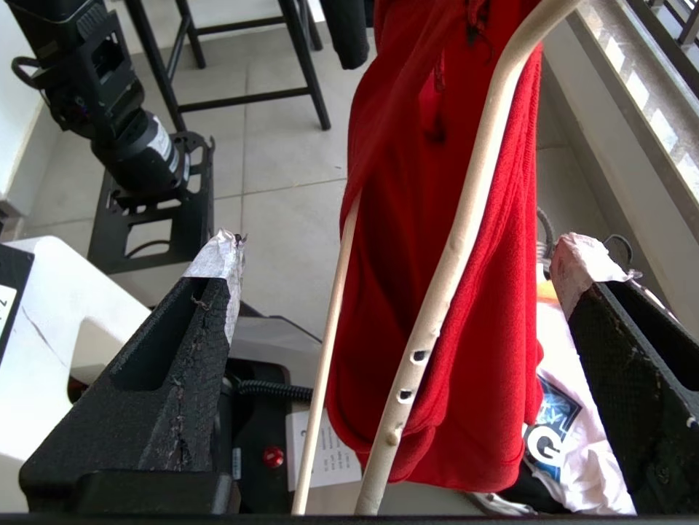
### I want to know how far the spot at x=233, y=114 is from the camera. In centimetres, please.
139.9 cm

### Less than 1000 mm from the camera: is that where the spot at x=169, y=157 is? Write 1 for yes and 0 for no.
1

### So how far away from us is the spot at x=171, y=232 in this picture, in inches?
22.9 in

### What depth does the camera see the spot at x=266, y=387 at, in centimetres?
67.7 cm

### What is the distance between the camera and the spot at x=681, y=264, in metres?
0.768 m

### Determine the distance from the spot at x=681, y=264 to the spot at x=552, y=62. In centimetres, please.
66.4 cm

